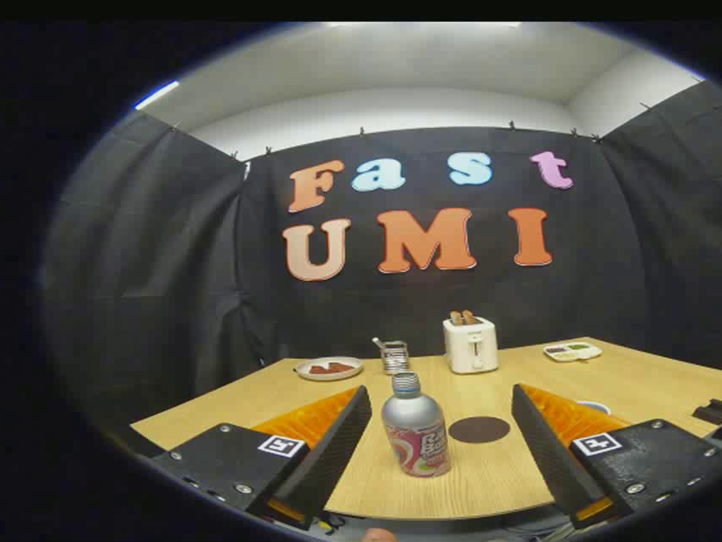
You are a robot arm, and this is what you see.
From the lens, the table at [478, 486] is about 7.8 inches away.
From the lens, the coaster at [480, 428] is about 13.3 inches away.
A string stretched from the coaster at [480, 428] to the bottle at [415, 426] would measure 7.6 inches.
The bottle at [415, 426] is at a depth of 9.2 inches.
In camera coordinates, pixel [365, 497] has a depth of 8.3 inches.
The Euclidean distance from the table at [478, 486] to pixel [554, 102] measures 86.7 inches.
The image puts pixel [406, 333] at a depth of 38.4 inches.
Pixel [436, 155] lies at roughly 39.5 inches from the camera.
